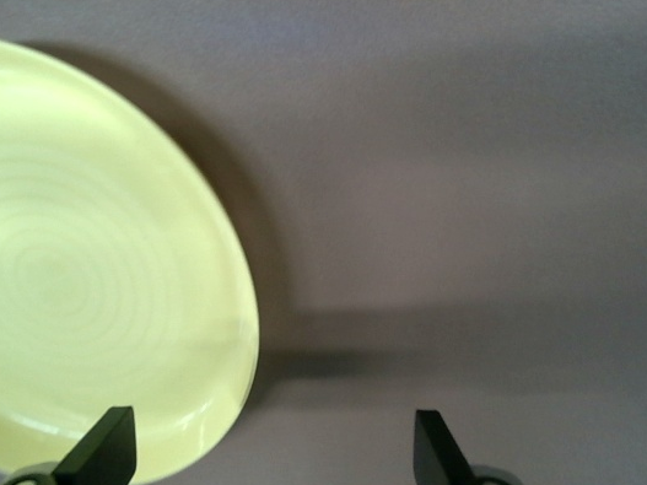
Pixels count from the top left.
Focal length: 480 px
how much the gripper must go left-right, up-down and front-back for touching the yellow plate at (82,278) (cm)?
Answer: left 7.8; up 4.6; forward 2.7
